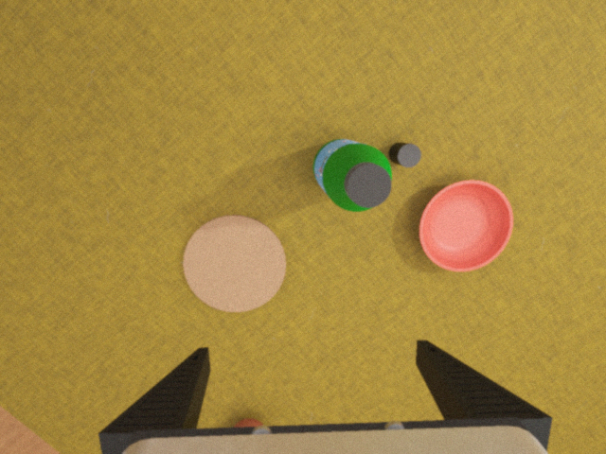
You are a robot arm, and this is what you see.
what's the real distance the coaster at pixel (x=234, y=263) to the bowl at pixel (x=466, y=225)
Roughly 23.5 cm
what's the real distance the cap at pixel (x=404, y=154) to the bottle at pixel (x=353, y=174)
Roughly 11.2 cm
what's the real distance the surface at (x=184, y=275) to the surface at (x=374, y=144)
Roughly 22.9 cm
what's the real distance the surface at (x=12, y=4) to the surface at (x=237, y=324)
Roughly 35.6 cm
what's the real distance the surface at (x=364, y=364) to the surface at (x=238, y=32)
Roughly 35.9 cm
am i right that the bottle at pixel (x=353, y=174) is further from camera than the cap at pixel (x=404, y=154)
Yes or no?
No
